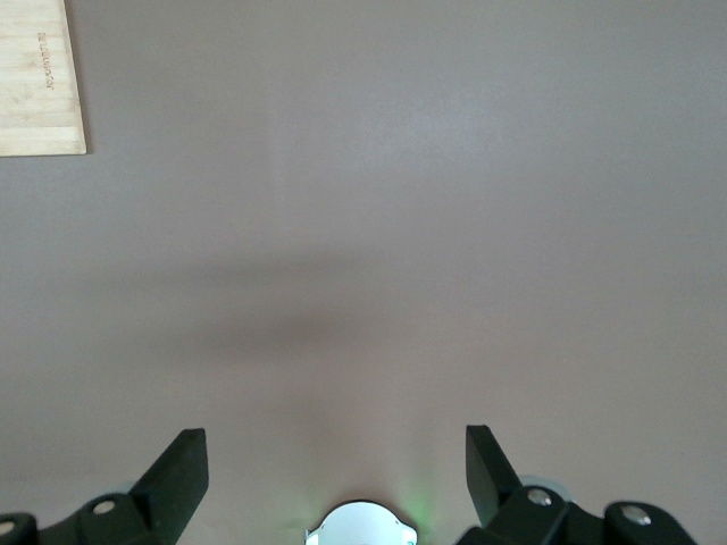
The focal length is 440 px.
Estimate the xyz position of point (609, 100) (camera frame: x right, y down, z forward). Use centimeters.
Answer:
(33.9, -24.2, 60.7)

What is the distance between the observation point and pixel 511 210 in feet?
2.096

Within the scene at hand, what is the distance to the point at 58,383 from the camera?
69.6cm

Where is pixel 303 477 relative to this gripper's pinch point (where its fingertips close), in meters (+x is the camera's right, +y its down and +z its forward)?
(-0.093, 0.279, 0.566)

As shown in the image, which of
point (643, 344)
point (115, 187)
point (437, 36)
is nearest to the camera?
point (437, 36)

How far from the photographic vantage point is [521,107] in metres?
0.609

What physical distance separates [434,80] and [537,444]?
589mm

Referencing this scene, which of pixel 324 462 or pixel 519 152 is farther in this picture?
pixel 324 462

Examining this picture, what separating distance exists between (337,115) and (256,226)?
7.77 inches

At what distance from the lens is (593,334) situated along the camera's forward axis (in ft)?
2.221

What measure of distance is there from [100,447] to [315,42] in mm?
718

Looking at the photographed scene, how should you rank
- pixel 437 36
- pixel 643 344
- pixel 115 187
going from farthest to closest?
pixel 643 344, pixel 115 187, pixel 437 36

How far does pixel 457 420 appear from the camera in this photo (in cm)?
70.8

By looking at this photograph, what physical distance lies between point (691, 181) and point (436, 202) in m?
0.369

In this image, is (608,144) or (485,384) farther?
(485,384)

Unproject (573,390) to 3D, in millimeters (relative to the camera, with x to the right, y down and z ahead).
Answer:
(329, 185, 696)

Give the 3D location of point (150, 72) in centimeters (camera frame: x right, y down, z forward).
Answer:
(-29.7, -27.9, 60.0)

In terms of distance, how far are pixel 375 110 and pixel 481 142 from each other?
0.155m

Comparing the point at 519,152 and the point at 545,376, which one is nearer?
the point at 519,152

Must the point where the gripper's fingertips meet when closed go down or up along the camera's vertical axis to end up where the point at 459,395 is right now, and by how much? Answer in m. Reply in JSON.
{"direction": "down", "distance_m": 0.134}

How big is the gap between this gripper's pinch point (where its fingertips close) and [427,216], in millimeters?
508

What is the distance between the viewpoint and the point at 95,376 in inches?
27.30

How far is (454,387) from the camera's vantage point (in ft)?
2.284

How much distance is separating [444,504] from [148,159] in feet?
2.363

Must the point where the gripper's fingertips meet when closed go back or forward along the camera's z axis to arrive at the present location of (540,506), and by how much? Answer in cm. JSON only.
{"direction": "back", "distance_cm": 6.4}

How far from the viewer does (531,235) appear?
0.646 meters

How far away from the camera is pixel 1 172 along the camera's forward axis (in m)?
0.626
